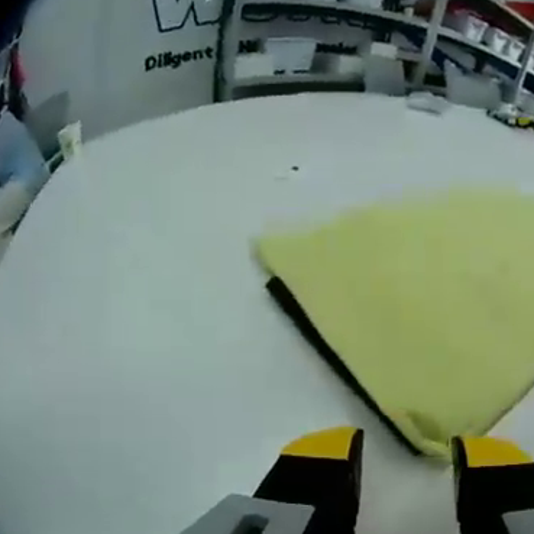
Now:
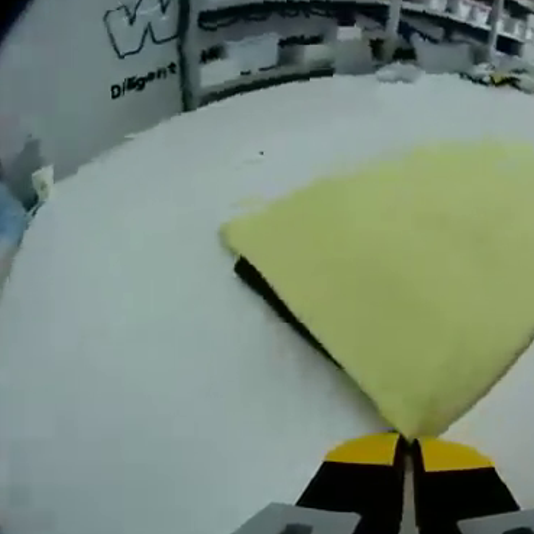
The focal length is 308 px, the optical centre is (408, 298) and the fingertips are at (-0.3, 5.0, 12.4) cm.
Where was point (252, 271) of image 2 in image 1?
[285, 292]
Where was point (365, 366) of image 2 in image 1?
[387, 395]
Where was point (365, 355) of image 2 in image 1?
[389, 384]
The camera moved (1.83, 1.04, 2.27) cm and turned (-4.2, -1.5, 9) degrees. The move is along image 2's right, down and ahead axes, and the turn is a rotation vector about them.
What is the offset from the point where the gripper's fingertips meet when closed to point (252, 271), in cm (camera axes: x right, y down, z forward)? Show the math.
Match in image 1: (285, 292)
Lens distortion: too large to triangulate
Depth: about 17.8 cm
Right of the camera: about -10.0 cm
Down from the camera: about -1.7 cm
Offset = (right, down, depth) - fingertips = (-10.0, -1.7, 17.8) - (-0.3, 5.0, 12.4) = (-9.7, -6.7, 5.4) cm
Between the fingers? no
